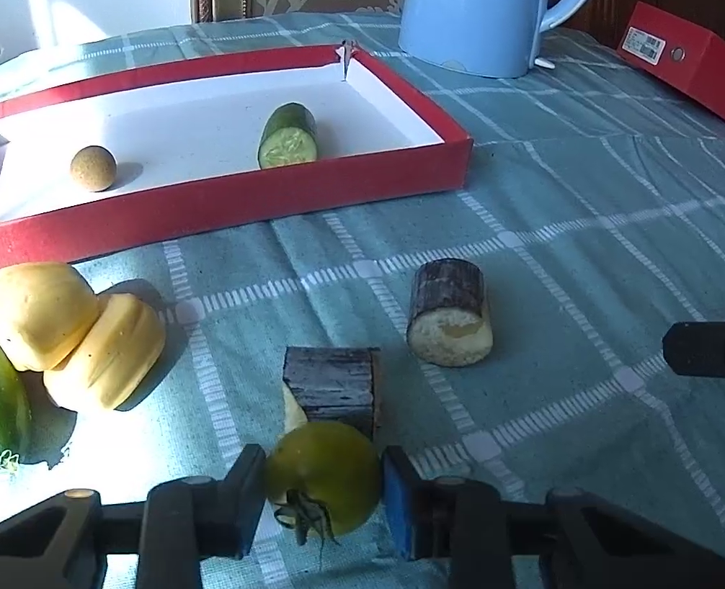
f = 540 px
Tell me if the red tray located at (199, 219) is beyond 0.4m from the camera.
[A] No [B] Yes
A
Estimate the distance between the camera and the surface at (697, 494).
[A] 0.184m [B] 0.092m
A
depth of the surface at (514, 214)
[A] 0.317m [B] 0.165m
A
i need the depth for the surface at (370, 474)
[A] 0.761m [B] 0.139m [C] 0.244m [D] 0.431m
B
How much distance separates the camera from the round brown fruit located at (93, 168)?
[A] 0.136m [B] 0.269m [C] 0.533m [D] 1.052m
B
In terms of distance from the camera, does the green tomato located at (326, 471) exceed the flat red box located at (718, 71)?
[A] No [B] Yes
A
